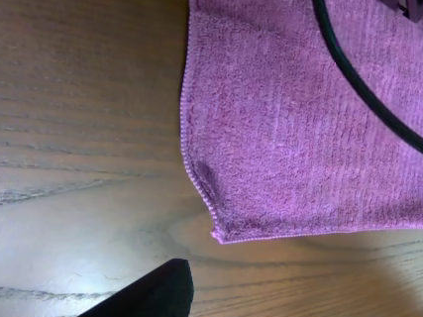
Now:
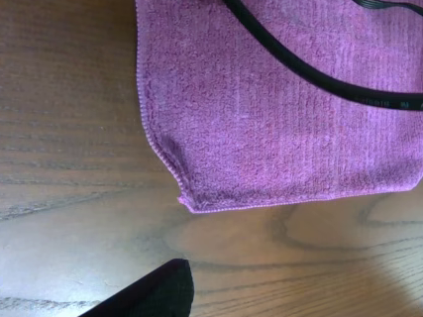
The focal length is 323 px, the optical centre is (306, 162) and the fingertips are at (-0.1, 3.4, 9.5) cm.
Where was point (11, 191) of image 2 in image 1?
[6, 175]
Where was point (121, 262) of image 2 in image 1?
[122, 254]
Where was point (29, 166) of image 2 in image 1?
[26, 149]
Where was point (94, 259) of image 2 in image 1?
[94, 250]
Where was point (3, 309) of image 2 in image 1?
out of view
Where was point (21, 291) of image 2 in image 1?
[15, 281]
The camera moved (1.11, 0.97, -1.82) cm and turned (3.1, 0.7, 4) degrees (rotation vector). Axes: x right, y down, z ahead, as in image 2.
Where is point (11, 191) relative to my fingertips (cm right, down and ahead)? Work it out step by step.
In image 1: (6, 175)
Lens distortion: small
With the camera's turn undone = (6, 175) rotated by (-3.1, -0.7, -4) degrees = (-1, 214)
Parallax in y = 214 - 191 = 23 px
Pixels from centre = 214 - 162 = 52 px
Depth = (focal length * move down - pixels from centre * move ahead) / parallax = (323 * 0.97 - 52 * (-1.82)) / 23 = (313.31 - (-94.64)) / 23 = 407.95 / 23 = 17.7 cm
Right of the camera ≈ -16.4 cm
Down from the camera ≈ 1.6 cm
Offset = (right, down, depth) - fingertips = (-16.4, 1.6, 17.7) - (-0.1, 3.4, 9.5) = (-16.3, -1.8, 8.2) cm
Would closing now pinch that exact spot? no
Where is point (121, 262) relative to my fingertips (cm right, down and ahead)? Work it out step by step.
In image 1: (122, 254)
Lens distortion: small
With the camera's turn undone = (122, 254) rotated by (-3.1, -0.7, -4) degrees = (121, 287)
Parallax in y = 287 - 262 = 25 px
Pixels from centre = 287 - 162 = 125 px
Depth = (focal length * move down - pixels from centre * move ahead) / parallax = (323 * 0.97 - 125 * (-1.82)) / 25 = (313.31 - (-227.5)) / 25 = 540.81 / 25 = 21.6 cm
Right of the camera ≈ -12.5 cm
Down from the camera ≈ 6.8 cm
Offset = (right, down, depth) - fingertips = (-12.5, 6.8, 21.6) - (-0.1, 3.4, 9.5) = (-12.4, 3.4, 12.1) cm
Would closing now pinch that exact spot? no
